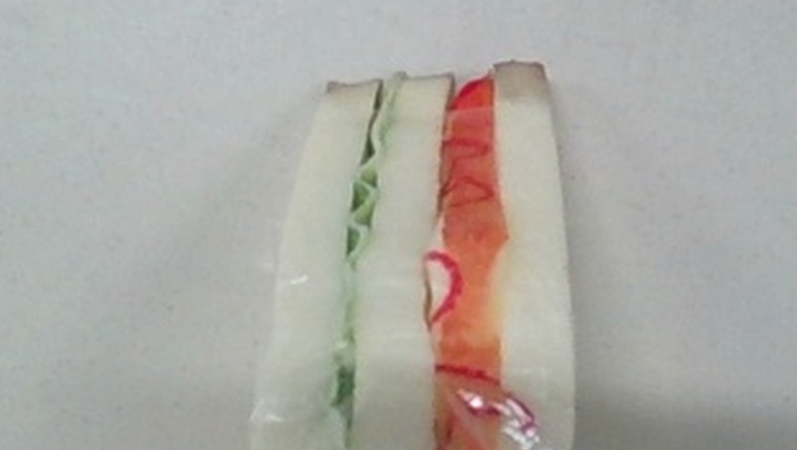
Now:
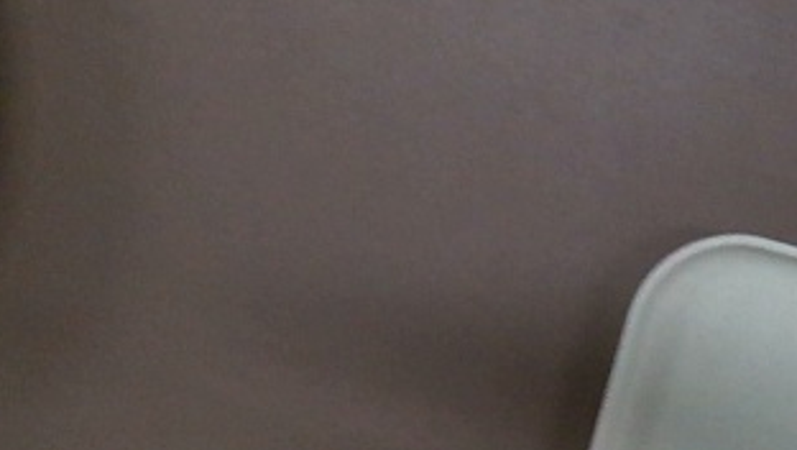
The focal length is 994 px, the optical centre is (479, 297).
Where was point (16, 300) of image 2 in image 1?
out of view
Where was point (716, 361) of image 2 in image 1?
out of view
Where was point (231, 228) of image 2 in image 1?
out of view
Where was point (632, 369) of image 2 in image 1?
out of view
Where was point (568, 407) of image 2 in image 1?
out of view
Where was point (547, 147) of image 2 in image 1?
out of view
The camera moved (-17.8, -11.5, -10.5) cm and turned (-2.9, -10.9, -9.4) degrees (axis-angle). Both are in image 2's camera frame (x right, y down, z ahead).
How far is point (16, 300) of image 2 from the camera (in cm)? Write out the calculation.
In image 1: out of view, so can't triangulate
Depth by eye ~ 36.1 cm
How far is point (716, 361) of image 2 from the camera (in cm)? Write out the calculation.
In image 1: out of view, so can't triangulate
Depth by eye ~ 32.4 cm
